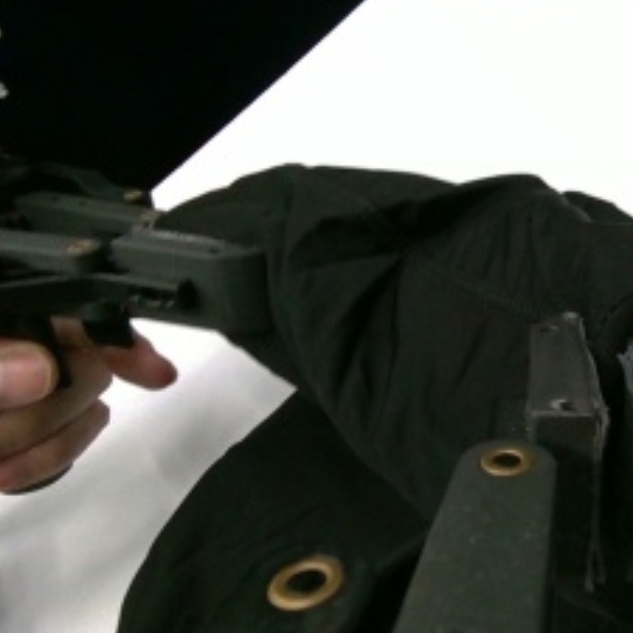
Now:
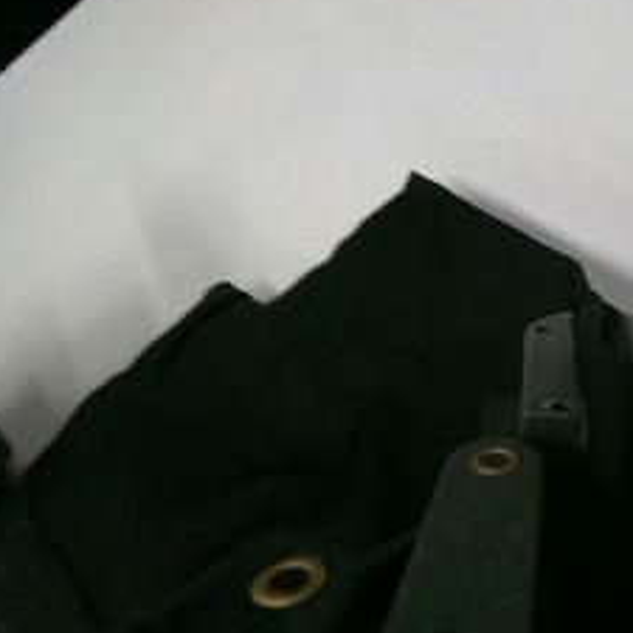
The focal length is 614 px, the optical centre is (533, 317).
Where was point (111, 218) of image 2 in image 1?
[184, 358]
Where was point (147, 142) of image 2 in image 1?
hidden
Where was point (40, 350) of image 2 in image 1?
[131, 466]
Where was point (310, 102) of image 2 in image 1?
hidden
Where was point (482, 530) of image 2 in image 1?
on the gripper
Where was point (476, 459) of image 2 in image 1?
on the gripper
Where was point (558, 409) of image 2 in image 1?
on the gripper
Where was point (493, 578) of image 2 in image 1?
on the gripper
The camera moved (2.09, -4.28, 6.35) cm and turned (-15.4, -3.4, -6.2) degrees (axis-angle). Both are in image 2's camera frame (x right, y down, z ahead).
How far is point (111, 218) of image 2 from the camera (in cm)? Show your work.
In image 1: (184, 358)
Lens distortion: small
Corrected for the turn = (184, 358) rotated by (15.4, 3.4, 6.2) degrees = (229, 156)
Parallax in x = 229 − 111 = 118 px
Pixels from centre = 229 − 533 = -304 px
Depth = (focal length × move right − pixels from centre × move ahead) / parallax = (614 × 2.09 − (-304) × 6.35) / 118 = (1283.26 − (-1930.4)) / 118 = 3213.66 / 118 = 27.2 cm
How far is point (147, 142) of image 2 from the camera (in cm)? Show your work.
In image 1: hidden, so can't triangulate
Estimated depth ≈ 28.8 cm
